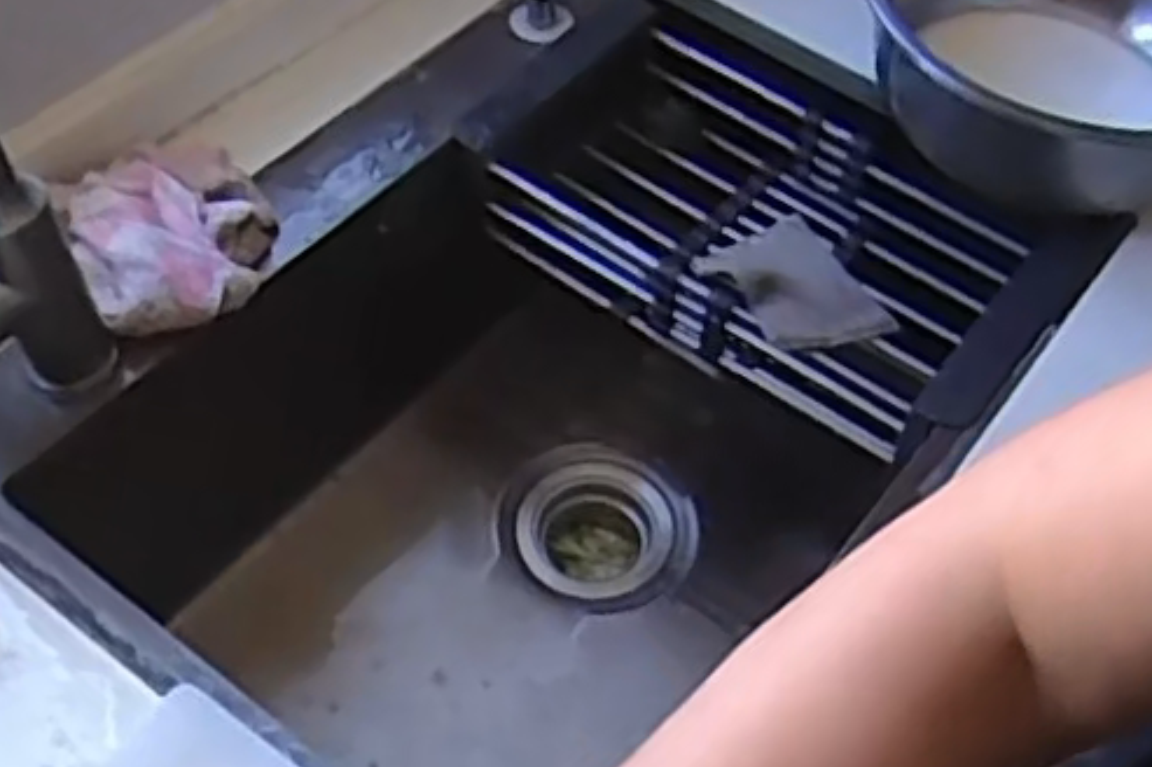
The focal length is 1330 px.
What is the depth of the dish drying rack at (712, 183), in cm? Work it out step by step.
Edge pixels: (540, 104), (951, 353)
Physical size ≈ 31.7 cm
Apparent size = √((951 - 540)² + (353 - 104)²) = 481 px
Depth = focal length · physical size / apparent size = 1330 · 31.7 / 481 = 87.7 cm
